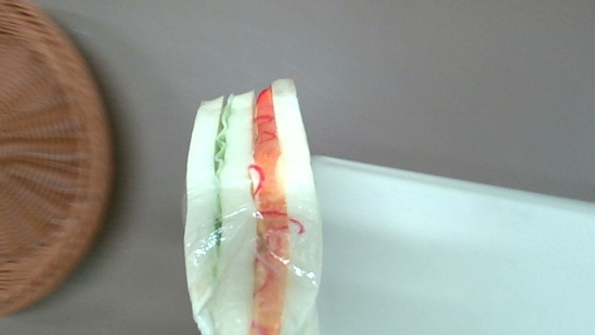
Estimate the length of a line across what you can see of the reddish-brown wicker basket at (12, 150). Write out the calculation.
True span ~ 24.6 cm
Edge pixels: (25, 0), (25, 307)
Span in the image = 307 - 0 = 307 px
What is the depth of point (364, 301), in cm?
40.2
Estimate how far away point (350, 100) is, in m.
0.38
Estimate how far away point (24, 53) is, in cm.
36.4
